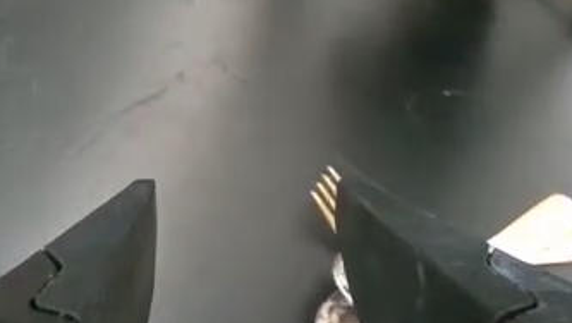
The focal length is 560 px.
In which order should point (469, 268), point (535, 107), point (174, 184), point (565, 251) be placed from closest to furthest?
point (469, 268) → point (174, 184) → point (565, 251) → point (535, 107)

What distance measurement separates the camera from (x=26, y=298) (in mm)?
59

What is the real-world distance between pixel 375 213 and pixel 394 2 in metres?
0.322

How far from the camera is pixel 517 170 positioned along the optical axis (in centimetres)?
34.4

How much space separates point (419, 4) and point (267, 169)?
170mm

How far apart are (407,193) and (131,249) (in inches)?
10.26

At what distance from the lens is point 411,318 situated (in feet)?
0.274

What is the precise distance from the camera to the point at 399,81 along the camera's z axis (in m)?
0.357

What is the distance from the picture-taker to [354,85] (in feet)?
1.145

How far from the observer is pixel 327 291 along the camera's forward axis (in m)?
0.290

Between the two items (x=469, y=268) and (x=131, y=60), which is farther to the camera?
(x=131, y=60)

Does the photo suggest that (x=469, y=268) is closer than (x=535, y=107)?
Yes

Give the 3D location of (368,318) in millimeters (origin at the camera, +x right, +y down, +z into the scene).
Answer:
(13, 26, 98)

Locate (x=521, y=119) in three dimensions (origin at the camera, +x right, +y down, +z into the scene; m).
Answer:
(0.140, -0.027, 0.361)

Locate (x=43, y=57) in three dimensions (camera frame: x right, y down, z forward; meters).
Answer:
(-0.146, -0.062, 0.314)

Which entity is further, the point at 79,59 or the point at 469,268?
the point at 79,59

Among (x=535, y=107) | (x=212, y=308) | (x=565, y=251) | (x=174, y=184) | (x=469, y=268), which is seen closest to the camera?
(x=469, y=268)

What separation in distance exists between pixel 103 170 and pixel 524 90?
0.866ft

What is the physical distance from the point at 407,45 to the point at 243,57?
0.358 ft

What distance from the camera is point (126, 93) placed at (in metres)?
0.315

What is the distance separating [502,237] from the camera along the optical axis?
0.320 meters

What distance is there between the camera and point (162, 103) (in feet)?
1.039

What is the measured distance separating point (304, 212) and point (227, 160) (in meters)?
0.050
